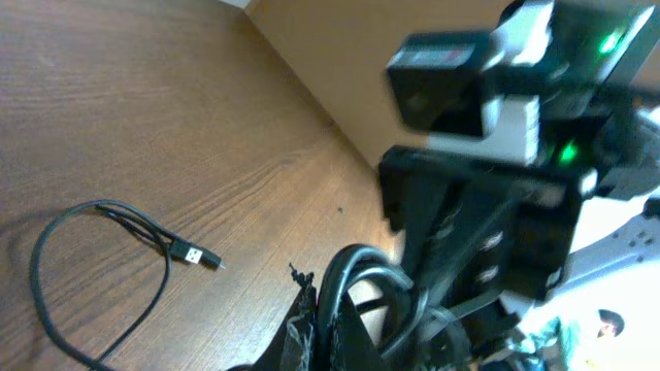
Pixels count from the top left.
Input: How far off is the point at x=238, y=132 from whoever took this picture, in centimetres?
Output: 51.4 cm
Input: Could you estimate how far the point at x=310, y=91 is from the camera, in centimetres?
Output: 95.8 cm
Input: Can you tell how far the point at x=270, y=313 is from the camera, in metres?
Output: 0.345 m
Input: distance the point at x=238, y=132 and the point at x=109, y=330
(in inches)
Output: 13.4 in
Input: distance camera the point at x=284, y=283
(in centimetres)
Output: 38.9 cm
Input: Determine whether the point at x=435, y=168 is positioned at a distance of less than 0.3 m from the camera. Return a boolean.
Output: true
